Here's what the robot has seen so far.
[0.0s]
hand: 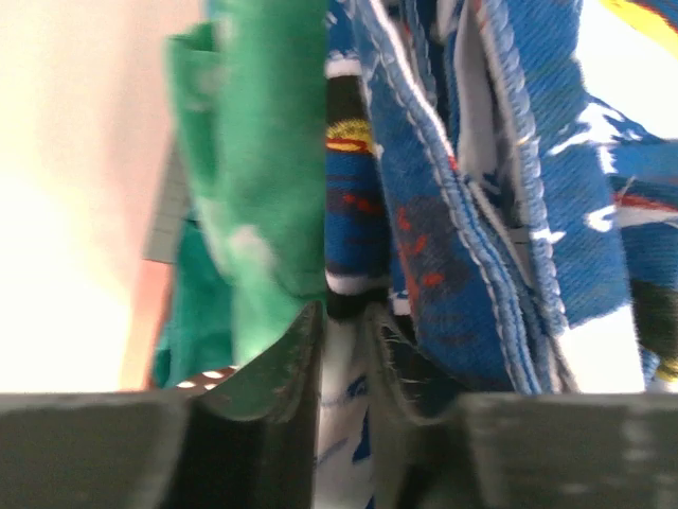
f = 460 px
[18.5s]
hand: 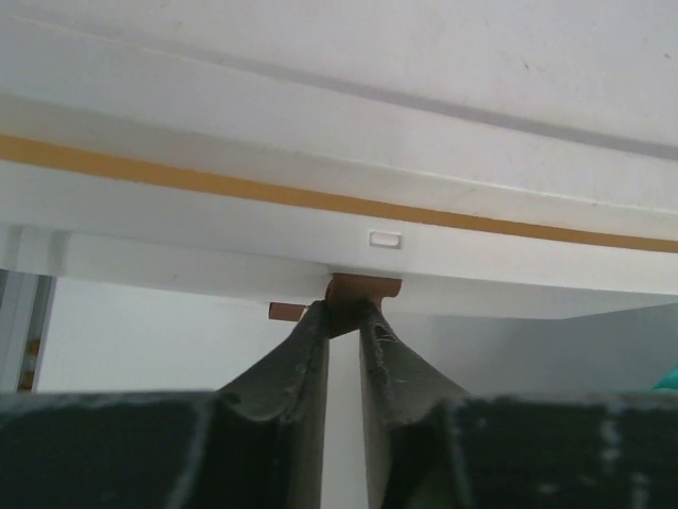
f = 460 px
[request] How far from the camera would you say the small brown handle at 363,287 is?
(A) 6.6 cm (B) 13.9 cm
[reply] B
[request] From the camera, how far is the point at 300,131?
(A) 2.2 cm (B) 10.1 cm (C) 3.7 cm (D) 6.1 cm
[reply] B
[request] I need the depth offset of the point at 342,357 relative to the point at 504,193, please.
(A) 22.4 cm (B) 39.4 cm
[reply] A
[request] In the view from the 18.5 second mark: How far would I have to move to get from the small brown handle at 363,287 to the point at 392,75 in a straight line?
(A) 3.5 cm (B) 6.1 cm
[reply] B
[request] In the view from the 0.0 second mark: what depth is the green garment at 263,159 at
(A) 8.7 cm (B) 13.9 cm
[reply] B
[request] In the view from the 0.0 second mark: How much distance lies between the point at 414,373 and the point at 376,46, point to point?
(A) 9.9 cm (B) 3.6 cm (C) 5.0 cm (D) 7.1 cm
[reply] D
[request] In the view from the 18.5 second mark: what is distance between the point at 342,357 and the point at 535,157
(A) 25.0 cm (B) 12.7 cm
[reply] A
